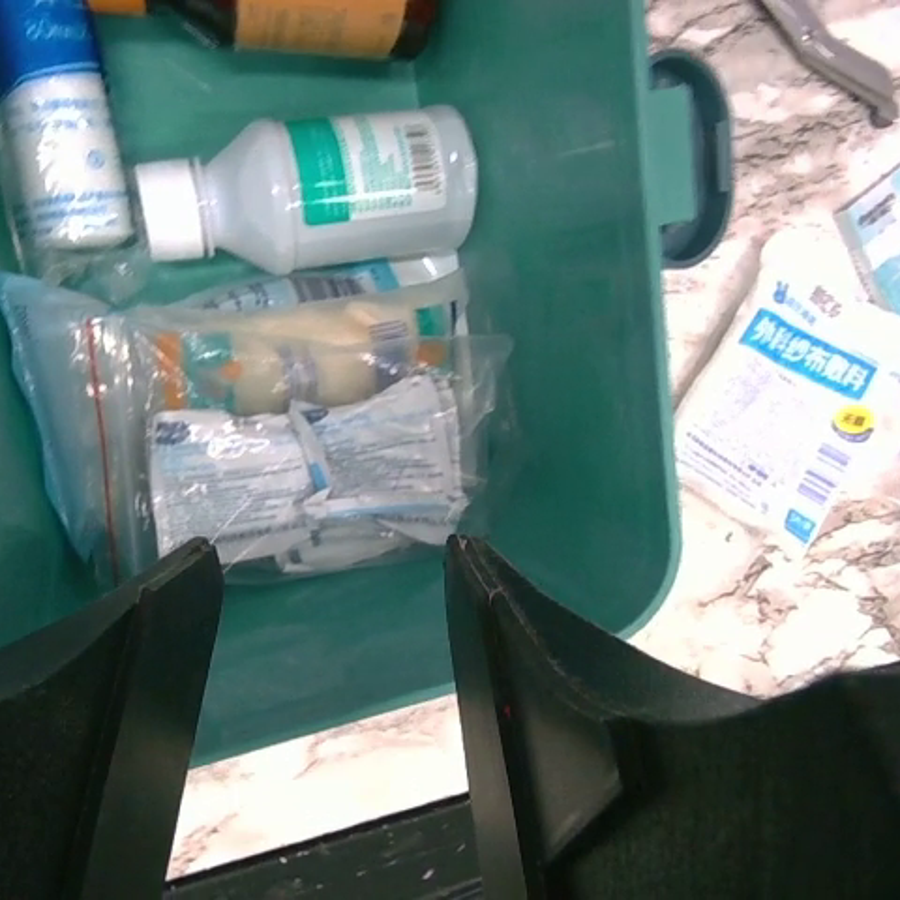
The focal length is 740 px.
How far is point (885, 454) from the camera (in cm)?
33.9
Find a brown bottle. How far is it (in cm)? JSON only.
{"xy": [370, 29], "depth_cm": 21.5}
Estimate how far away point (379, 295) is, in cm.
22.3
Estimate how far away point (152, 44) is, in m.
0.231
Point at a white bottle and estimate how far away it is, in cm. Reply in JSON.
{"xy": [349, 188], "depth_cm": 21.3}
